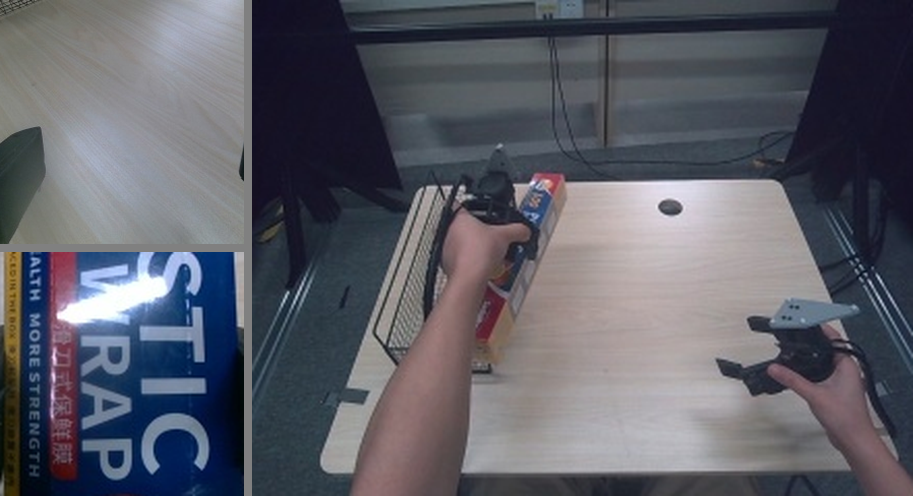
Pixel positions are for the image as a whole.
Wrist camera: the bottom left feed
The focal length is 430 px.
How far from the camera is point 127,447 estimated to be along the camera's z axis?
83mm

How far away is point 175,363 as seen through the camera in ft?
0.29

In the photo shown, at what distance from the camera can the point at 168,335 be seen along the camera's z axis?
0.09 meters

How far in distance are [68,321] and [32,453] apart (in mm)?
26

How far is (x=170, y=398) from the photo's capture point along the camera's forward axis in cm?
8.6

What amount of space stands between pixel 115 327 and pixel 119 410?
1.6cm

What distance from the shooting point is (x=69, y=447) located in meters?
0.08

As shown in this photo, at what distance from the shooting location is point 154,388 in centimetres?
8.5

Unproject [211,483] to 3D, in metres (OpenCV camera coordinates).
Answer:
(0.017, 0.021, 0.087)

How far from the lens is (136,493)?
82 millimetres

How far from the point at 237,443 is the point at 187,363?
0.061ft

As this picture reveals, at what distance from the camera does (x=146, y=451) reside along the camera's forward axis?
84 millimetres

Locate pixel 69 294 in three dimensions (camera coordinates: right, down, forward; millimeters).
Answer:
(-10, -16, 82)

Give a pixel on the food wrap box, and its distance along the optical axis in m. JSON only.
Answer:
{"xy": [150, 341], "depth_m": 0.086}
